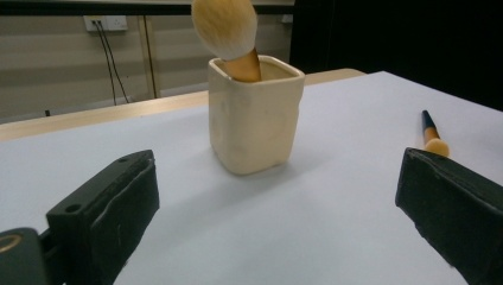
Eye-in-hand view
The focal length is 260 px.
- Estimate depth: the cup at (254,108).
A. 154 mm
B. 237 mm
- B. 237 mm
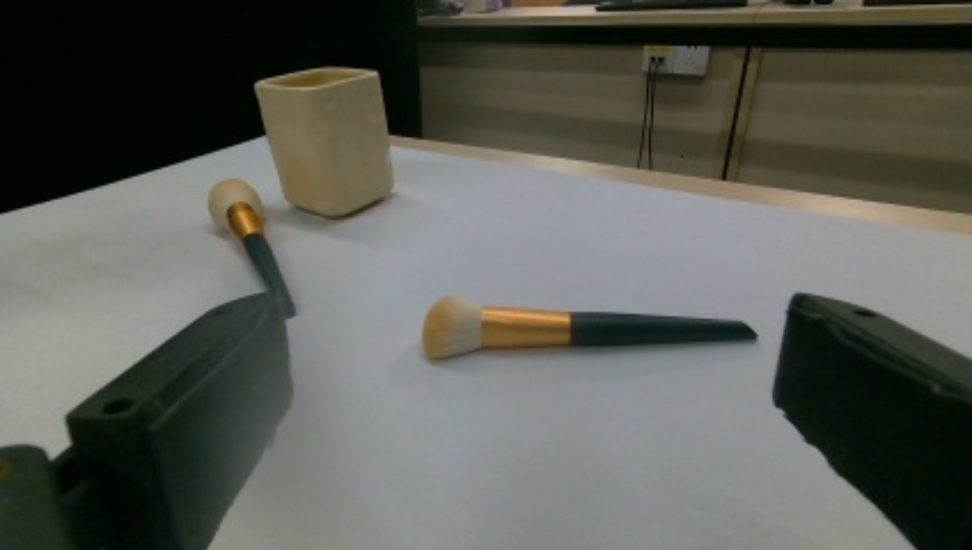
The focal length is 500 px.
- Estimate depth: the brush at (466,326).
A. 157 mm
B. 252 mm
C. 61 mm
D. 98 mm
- B. 252 mm
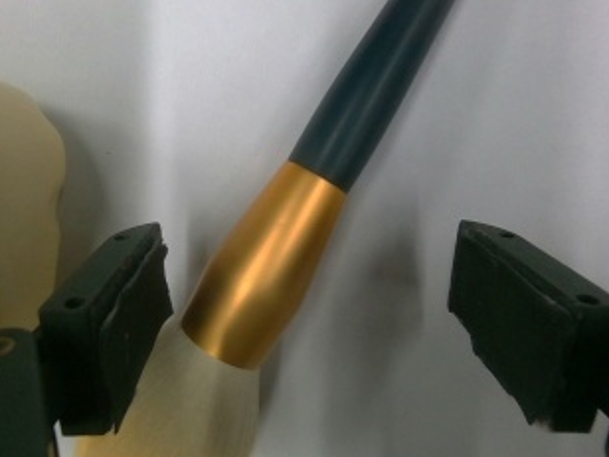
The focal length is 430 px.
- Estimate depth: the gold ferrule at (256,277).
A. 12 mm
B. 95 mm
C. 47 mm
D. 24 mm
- B. 95 mm
